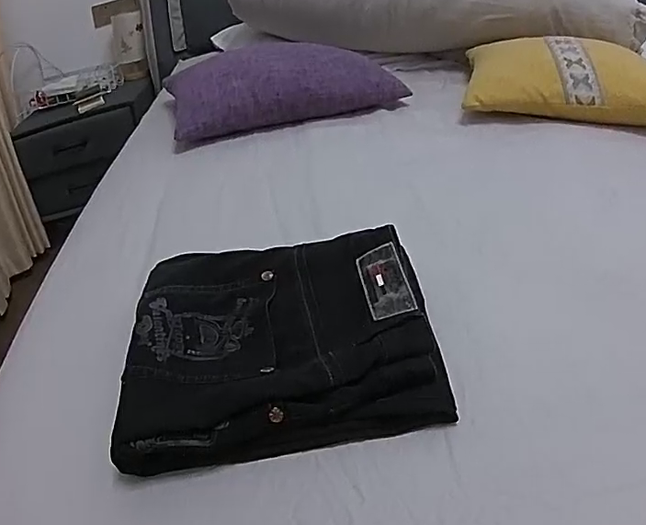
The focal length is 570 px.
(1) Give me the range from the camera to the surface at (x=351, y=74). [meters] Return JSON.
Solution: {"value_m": 1.057}
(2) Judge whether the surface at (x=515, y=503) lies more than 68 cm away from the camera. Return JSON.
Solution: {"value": false}
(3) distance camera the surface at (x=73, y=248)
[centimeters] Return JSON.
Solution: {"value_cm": 73.3}
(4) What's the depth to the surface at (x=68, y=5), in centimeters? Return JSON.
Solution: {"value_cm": 192.3}
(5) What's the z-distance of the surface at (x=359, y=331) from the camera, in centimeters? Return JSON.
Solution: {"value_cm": 46.1}
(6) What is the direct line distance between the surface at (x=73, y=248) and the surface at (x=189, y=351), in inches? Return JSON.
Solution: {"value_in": 14.6}
